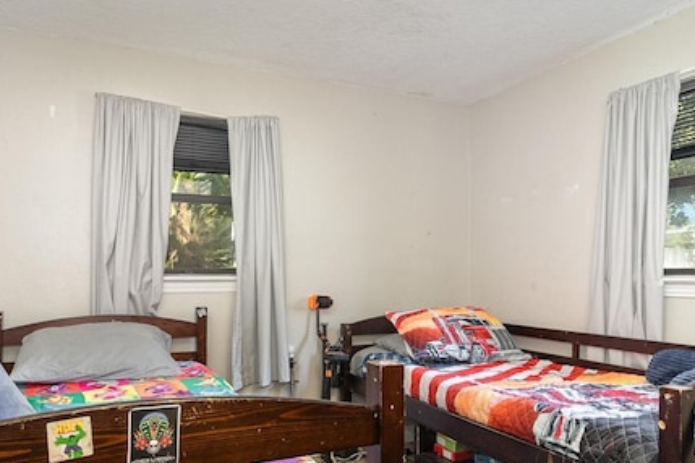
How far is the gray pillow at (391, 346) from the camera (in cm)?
305.9
